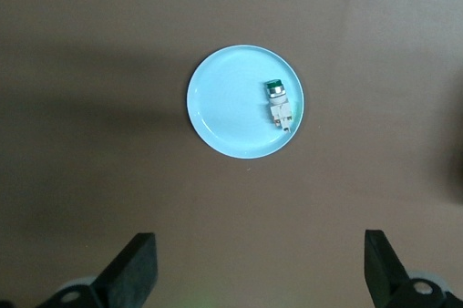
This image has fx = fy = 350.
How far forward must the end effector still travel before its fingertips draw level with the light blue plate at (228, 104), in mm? The light blue plate at (228, 104): 411 mm.
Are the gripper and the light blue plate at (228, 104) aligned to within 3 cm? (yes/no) no
